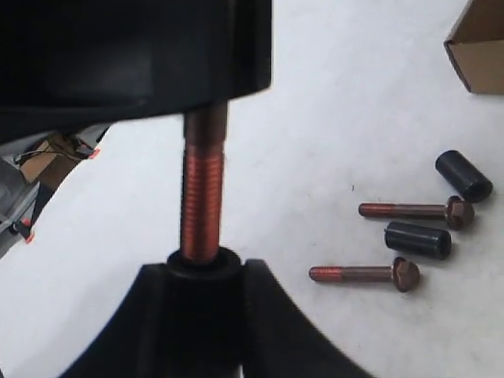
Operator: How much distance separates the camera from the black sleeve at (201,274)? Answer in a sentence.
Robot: The distance between the camera and the black sleeve at (201,274) comes out to 10.3 centimeters.
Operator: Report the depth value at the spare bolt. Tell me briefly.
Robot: The scene depth at the spare bolt is 32.0 centimeters.
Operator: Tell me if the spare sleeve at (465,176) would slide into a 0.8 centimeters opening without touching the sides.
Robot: no
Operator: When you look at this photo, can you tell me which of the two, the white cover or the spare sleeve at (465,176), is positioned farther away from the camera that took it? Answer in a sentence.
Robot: In this photo, of the white cover and the spare sleeve at (465,176), the more distant one is the white cover.
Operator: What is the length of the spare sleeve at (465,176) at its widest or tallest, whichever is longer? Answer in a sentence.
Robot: The physical length of the spare sleeve at (465,176) comes to roughly 3.8 centimeters.
